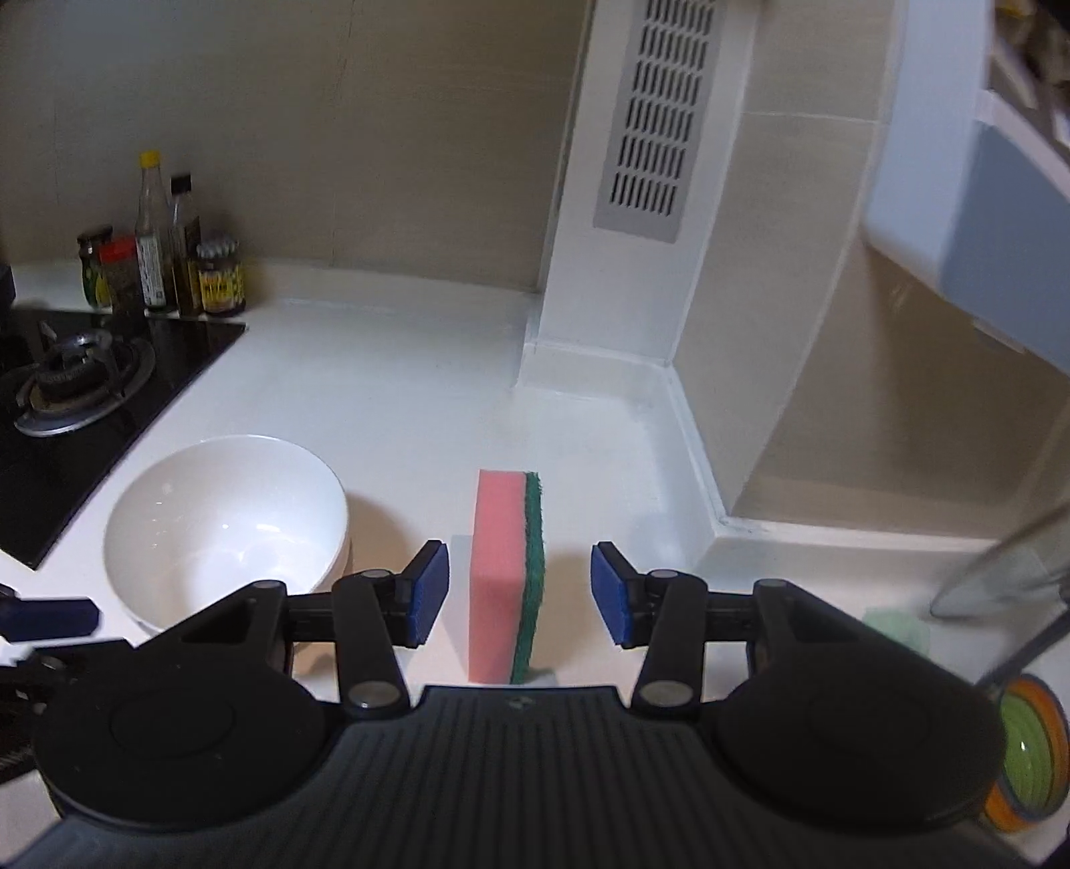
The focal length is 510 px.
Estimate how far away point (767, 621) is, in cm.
7.4
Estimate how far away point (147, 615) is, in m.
0.205
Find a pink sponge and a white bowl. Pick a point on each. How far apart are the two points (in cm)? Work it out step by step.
Pink sponge: at (499, 544), depth ≈ 21.5 cm
White bowl: at (228, 514), depth ≈ 29.2 cm
Offset in the image plane ≈ 18.3 cm
Depth offset = 29.2 − 21.5 = 7.7 cm
Total distance = √(offset in the image plane² + depth offset²) = √(18.3² + 7.7²) = 19.9 cm
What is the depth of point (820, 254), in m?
0.232
